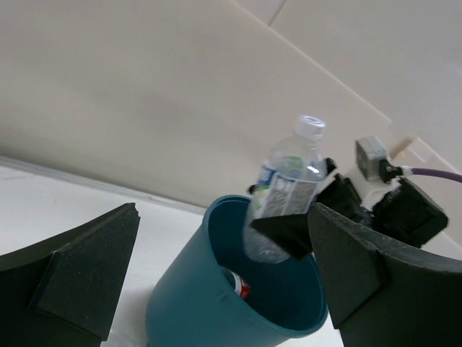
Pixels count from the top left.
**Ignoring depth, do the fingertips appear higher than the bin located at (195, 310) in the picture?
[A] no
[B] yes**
B

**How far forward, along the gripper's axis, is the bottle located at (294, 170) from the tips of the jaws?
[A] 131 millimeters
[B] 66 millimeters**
A

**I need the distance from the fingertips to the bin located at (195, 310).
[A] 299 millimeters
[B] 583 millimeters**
A

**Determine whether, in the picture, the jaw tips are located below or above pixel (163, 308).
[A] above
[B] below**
A

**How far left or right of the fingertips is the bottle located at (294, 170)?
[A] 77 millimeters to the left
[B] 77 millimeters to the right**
B

